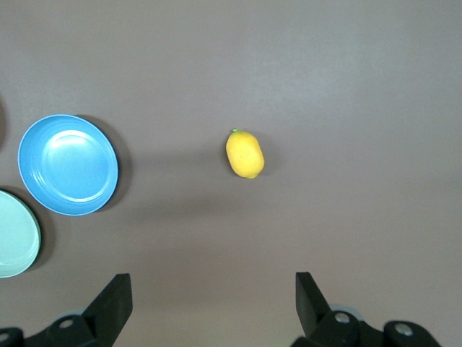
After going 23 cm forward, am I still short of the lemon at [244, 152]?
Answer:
yes
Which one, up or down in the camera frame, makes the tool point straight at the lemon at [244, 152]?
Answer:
up
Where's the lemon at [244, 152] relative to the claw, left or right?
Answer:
right
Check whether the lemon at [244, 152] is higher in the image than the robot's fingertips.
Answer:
yes
